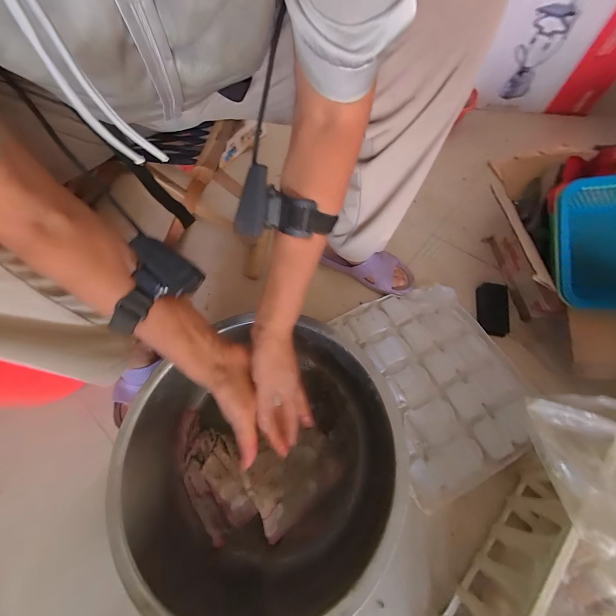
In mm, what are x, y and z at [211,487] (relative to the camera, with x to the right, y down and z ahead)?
(-159, 293, 425)

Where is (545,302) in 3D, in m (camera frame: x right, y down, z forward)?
(0.457, -0.011, 0.500)

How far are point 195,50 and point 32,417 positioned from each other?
82.3 centimetres

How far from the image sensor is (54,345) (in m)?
0.32

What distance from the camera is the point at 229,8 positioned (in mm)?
151

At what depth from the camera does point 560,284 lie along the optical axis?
0.45 m

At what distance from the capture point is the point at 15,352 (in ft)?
0.92

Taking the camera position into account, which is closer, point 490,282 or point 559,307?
point 559,307

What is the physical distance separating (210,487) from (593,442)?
53.0cm

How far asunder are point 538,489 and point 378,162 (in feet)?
1.86

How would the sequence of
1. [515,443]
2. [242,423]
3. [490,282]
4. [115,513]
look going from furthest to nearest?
[490,282]
[515,443]
[115,513]
[242,423]

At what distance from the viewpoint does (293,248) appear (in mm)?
273

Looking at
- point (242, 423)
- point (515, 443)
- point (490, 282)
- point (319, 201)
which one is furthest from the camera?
point (490, 282)

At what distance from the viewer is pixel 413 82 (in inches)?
8.70

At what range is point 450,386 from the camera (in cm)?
48.4

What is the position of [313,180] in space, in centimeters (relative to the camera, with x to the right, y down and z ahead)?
(0.6, -12.1, 24.6)

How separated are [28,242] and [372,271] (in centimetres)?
52.4

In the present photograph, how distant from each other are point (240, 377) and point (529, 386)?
1.670 feet

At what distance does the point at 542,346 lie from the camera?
51.3 centimetres

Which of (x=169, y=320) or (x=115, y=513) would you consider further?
(x=115, y=513)

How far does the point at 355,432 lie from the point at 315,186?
15.47 inches

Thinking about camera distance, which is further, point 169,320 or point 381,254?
point 381,254

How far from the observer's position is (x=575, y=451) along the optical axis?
29.3 cm
